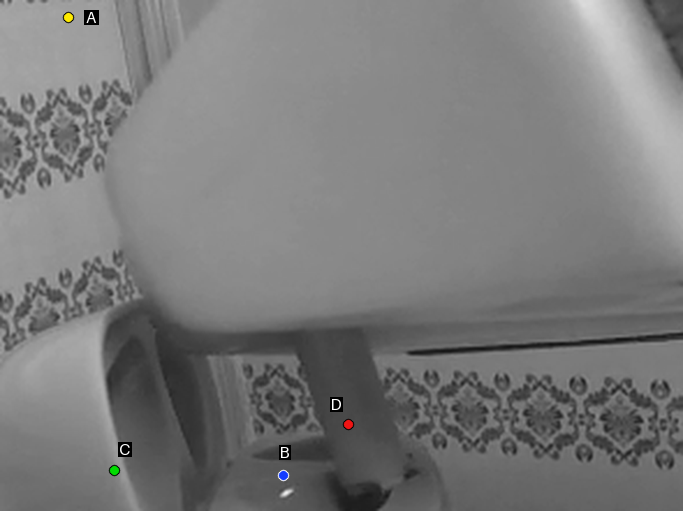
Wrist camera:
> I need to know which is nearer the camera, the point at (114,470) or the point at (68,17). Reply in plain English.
The point at (114,470) is closest.
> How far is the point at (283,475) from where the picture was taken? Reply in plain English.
7.3 centimeters, roughly.
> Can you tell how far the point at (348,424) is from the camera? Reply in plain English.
7.0 centimeters from the camera.
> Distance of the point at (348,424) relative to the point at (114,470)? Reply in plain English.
They're about 1.8 centimeters apart.
